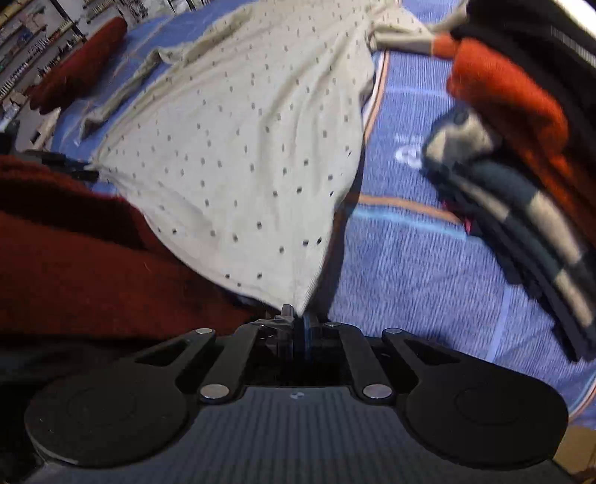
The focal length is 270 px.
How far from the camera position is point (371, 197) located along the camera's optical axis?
0.211 metres

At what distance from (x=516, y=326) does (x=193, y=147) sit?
1.127 ft

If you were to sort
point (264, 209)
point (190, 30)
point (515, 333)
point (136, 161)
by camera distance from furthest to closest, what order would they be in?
point (190, 30) > point (136, 161) > point (264, 209) > point (515, 333)

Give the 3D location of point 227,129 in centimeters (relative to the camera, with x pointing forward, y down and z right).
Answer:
(28.1, -12.4, -7.9)

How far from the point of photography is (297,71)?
296mm

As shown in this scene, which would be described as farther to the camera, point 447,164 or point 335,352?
point 447,164

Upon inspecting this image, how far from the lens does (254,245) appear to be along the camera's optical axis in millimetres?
219

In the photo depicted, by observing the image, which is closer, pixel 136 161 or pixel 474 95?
pixel 474 95

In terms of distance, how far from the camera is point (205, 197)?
0.826ft

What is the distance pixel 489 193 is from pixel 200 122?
308mm

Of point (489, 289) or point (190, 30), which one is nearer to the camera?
point (489, 289)

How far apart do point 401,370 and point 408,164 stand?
187 millimetres

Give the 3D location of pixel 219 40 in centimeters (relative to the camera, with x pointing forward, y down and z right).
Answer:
(39.9, -37.2, -14.7)

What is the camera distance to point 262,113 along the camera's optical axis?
27.6 cm

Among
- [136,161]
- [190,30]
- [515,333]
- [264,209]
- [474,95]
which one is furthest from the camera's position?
[190,30]

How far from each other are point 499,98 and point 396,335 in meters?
0.130

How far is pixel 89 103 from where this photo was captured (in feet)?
1.481

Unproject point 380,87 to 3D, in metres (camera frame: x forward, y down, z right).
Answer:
(0.257, -0.166, 0.086)

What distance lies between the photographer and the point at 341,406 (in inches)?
2.06

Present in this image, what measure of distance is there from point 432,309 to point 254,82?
0.319 m

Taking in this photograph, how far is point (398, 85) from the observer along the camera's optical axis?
251mm

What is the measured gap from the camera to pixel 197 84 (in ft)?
1.143
